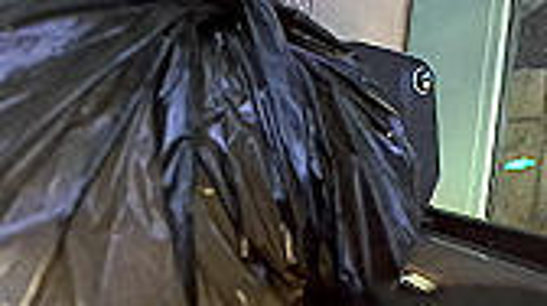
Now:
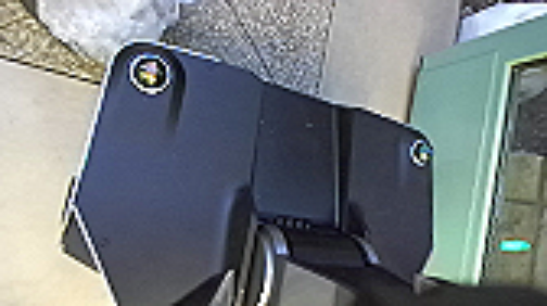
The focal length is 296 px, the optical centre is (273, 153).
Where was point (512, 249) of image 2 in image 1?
[517, 167]
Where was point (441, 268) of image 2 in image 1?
[448, 195]
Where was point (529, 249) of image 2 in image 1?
[534, 164]
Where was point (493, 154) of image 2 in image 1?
[496, 76]
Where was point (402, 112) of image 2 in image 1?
[399, 40]
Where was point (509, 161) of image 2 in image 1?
[512, 80]
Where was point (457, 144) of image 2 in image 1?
[458, 70]
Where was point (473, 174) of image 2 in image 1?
[476, 98]
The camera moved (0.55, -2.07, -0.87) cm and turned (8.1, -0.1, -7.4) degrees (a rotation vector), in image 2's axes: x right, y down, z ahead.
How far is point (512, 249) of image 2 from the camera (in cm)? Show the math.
Match in image 1: (517, 167)
Lens distortion: small
With the camera's turn undone = (517, 167) rotated by (-8.1, 0.1, 7.4) degrees = (517, 242)
Disparity in y = 242 − 249 = -7 px, too small to triangulate
Depth by eye ≈ 74.4 cm
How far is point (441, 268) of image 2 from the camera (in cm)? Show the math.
Match in image 1: (448, 195)
Lens distortion: small
With the camera's turn undone = (448, 195) rotated by (-8.1, 0.1, 7.4) degrees = (445, 262)
Disparity in y = 262 − 268 = -6 px, too small to triangulate
Depth by eye ≈ 76.1 cm
